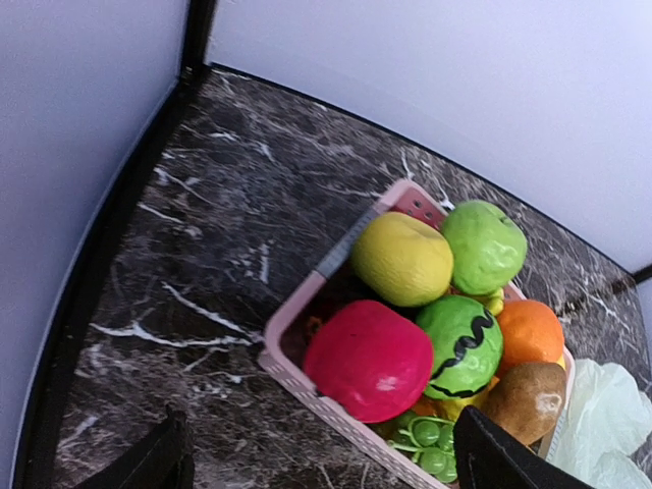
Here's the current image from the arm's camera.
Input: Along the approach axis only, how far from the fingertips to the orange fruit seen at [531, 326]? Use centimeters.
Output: About 12.7 cm.
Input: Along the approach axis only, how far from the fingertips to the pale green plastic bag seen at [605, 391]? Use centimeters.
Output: About 13.6 cm.
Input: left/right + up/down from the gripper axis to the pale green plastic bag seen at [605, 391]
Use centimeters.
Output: 34.1 cm to the right / 19.0 cm down.
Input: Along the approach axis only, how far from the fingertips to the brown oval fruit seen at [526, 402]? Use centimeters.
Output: About 7.1 cm.
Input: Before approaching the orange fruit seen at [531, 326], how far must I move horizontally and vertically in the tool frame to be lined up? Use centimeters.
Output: 16.5 cm to the right / 6.6 cm down.
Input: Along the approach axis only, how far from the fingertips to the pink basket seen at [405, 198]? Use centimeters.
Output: About 25.1 cm.
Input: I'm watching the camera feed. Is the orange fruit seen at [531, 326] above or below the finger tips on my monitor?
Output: Above.
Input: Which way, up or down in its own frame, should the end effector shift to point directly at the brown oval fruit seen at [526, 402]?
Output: Down.
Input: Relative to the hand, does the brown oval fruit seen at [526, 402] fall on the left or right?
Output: Right.
